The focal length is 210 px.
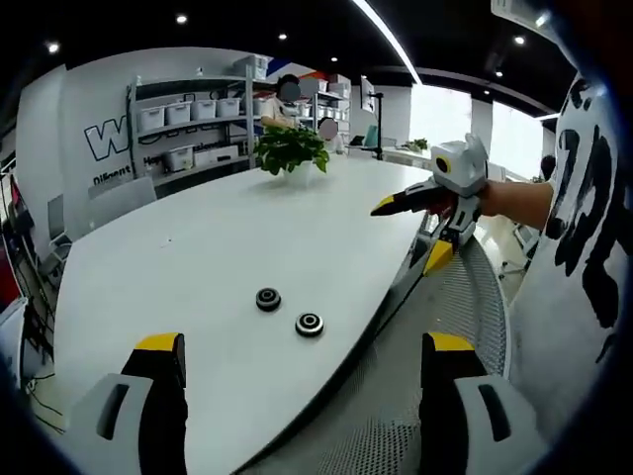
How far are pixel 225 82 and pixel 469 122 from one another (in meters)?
5.195

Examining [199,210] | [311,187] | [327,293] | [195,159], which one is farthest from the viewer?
[195,159]

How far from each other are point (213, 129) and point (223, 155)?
1.837 feet

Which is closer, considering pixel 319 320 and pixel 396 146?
pixel 319 320

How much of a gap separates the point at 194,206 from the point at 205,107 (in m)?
1.756

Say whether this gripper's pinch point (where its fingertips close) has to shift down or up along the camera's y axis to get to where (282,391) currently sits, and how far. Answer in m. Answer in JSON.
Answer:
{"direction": "down", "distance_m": 0.138}

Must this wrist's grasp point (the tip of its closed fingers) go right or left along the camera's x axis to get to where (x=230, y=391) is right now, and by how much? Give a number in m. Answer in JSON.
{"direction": "left", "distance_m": 0.114}

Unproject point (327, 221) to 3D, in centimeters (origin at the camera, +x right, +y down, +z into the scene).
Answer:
(4.5, -6.2, 65.3)

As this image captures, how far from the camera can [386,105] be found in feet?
14.545

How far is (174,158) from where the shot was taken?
1826mm

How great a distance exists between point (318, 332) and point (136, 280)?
45.8cm

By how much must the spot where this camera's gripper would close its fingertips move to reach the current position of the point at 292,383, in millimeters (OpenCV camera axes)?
(-32, 132, 117)

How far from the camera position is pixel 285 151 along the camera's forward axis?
2.876 feet

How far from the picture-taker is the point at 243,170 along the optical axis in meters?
2.885

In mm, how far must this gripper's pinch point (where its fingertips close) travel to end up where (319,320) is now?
204

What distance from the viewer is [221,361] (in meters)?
0.251

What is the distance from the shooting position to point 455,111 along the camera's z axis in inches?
138.29

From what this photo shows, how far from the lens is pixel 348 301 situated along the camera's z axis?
36.8cm

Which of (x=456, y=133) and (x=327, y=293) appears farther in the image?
(x=456, y=133)

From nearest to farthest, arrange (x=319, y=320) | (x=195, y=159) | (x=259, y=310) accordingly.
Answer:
(x=319, y=320)
(x=259, y=310)
(x=195, y=159)

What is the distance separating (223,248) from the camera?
0.511m

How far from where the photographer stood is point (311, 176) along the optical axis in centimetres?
116.5

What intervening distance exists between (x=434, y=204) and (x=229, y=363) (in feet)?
1.283

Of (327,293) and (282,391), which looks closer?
(282,391)

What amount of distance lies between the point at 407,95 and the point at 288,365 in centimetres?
601.3

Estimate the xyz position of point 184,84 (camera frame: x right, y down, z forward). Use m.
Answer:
(-1.475, -1.790, 1.543)

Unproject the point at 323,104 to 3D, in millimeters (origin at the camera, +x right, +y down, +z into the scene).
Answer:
(226, -2942, 3826)
